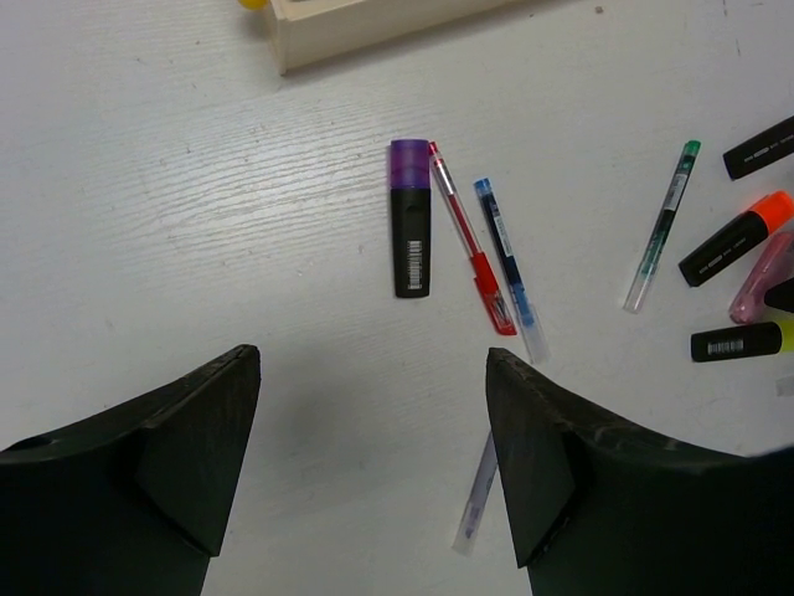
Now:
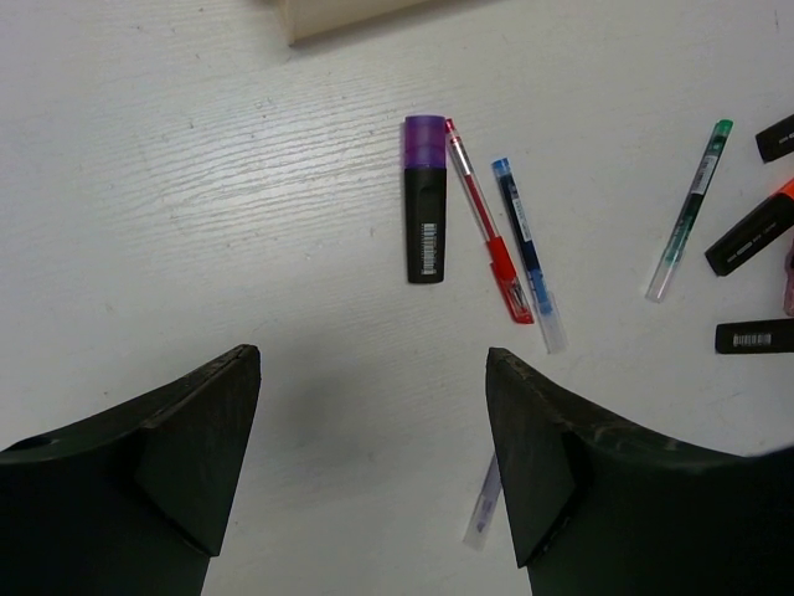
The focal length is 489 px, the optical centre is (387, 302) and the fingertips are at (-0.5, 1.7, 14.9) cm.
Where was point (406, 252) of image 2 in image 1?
[393, 268]
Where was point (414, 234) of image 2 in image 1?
[401, 250]
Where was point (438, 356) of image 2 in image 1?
[425, 368]
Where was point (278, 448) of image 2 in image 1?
[275, 456]
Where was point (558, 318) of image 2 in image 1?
[540, 329]
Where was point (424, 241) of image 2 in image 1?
[411, 257]
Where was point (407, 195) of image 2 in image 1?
[393, 214]
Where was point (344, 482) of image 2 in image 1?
[337, 489]
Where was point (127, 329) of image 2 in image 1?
[126, 344]
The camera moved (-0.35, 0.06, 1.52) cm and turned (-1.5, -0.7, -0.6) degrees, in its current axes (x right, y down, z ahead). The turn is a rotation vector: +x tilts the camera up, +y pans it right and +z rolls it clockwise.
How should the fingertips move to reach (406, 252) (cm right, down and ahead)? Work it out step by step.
Same point in image 1: (393, 268)
Lens distortion: small
Without the rotation = (393, 268) rotated by (1.5, 0.7, 0.6) degrees = (399, 255)
Shift in x = 399 - 406 = -7 px, too small to triangulate
Depth ≈ 32.3 cm
Right of the camera = (x - centre x) * depth / focal length = (406 - 387) * 32.3 / 489 = 1.3 cm
Down from the camera = (y - centre y) * depth / focal length = (252 - 302) * 32.3 / 489 = -3.3 cm
From the fingertips = (right, down, depth) - fingertips = (1.3, -3.3, 32.3) - (-0.5, 1.7, 14.9) = (1.8, -5.0, 17.4) cm
If I closed now, would that point be between the fingertips? no
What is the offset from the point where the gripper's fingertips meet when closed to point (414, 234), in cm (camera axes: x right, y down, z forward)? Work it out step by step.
Same point in image 1: (401, 250)
Lens distortion: small
Without the rotation = (401, 250) rotated by (1.5, 0.7, 0.6) degrees = (408, 237)
Shift in x = 408 - 414 = -6 px, too small to triangulate
Depth ≈ 31.2 cm
Right of the camera = (x - centre x) * depth / focal length = (414 - 387) * 31.2 / 489 = 1.7 cm
Down from the camera = (y - centre y) * depth / focal length = (234 - 302) * 31.2 / 489 = -4.3 cm
From the fingertips = (right, down, depth) - fingertips = (1.7, -4.3, 31.2) - (-0.5, 1.7, 14.9) = (2.2, -6.0, 16.3) cm
If I closed now, would that point be between the fingertips? no
